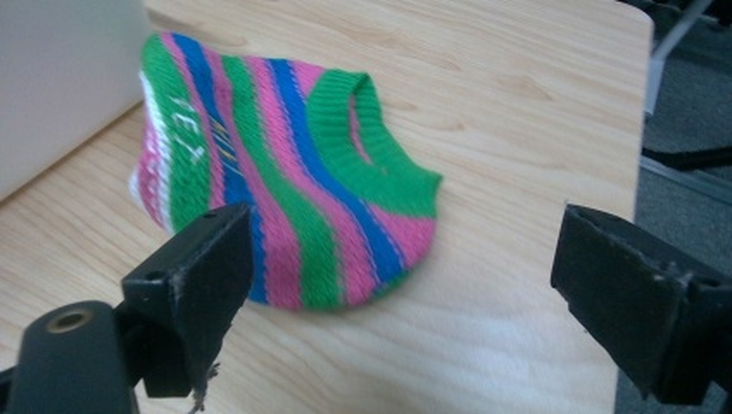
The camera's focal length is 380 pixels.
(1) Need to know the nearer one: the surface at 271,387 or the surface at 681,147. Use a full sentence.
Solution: Weighing the surface at 271,387 against the surface at 681,147 for camera distance, the nearer is the surface at 271,387.
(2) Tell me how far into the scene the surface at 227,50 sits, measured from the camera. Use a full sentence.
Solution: The range from the camera to the surface at 227,50 is 265 mm.
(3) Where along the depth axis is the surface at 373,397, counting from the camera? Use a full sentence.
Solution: Along the camera's viewing axis, the surface at 373,397 is 147 mm out.
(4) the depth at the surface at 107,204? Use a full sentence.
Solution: The surface at 107,204 sits 186 mm from the camera.
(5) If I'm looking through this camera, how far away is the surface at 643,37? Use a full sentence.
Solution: Looking through the camera, the surface at 643,37 is about 328 mm away.
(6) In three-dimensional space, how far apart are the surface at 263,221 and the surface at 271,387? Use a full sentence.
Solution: The estimated distance from the surface at 271,387 to the surface at 263,221 is 65 mm.
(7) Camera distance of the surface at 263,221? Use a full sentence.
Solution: Along the camera's viewing axis, the surface at 263,221 is 151 mm out.
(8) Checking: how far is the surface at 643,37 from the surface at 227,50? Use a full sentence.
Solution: The real-world distance between the surface at 643,37 and the surface at 227,50 is approximately 351 mm.
